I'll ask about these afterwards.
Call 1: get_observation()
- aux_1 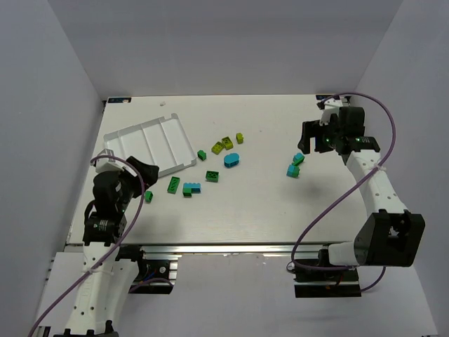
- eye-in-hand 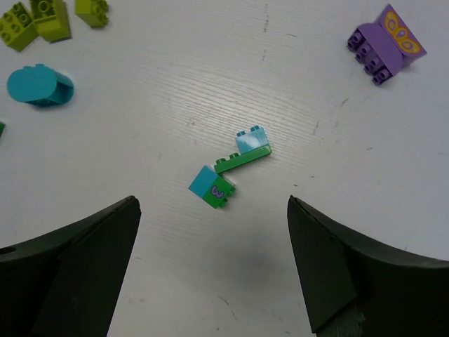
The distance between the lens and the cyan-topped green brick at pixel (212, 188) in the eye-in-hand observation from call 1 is 11.7 inches.
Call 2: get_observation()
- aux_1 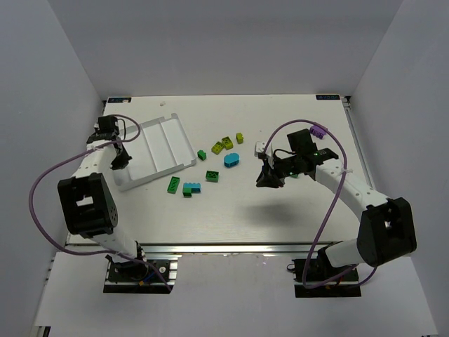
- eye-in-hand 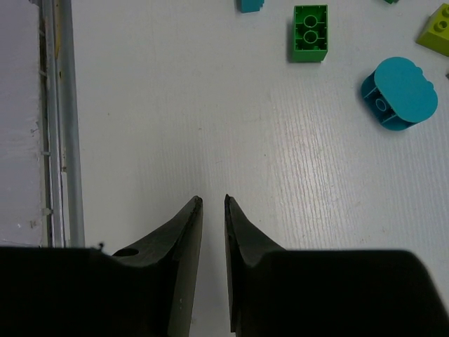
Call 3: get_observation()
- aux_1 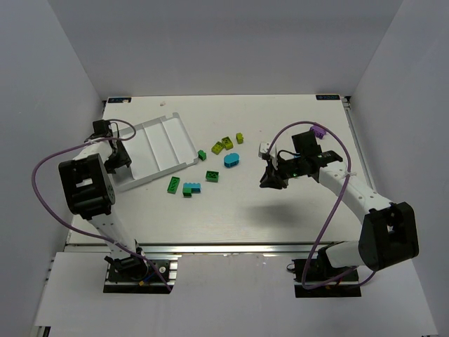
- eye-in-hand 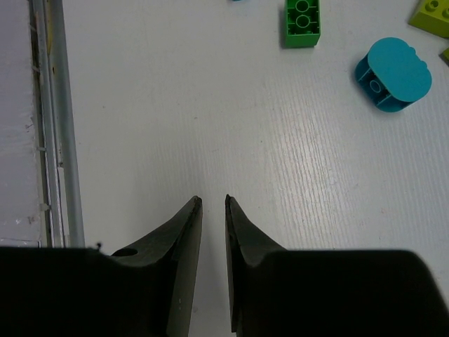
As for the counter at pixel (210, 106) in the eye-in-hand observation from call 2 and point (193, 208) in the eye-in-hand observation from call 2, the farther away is the counter at pixel (210, 106) in the eye-in-hand observation from call 2.
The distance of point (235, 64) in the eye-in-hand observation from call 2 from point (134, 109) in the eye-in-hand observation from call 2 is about 4.6 inches.
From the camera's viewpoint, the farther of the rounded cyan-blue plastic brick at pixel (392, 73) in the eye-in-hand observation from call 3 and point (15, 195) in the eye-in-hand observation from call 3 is point (15, 195) in the eye-in-hand observation from call 3.
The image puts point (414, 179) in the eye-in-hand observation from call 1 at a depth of 12.0 inches.
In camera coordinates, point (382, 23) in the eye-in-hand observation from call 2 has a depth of 10.9 inches.
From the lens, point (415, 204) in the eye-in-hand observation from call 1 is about 12.0 inches away.
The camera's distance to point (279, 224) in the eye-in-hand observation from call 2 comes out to 10.5 inches.
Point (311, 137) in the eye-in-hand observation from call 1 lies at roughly 12.4 inches from the camera.
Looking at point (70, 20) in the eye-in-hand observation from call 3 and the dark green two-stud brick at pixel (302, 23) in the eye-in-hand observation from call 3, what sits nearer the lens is the dark green two-stud brick at pixel (302, 23) in the eye-in-hand observation from call 3.
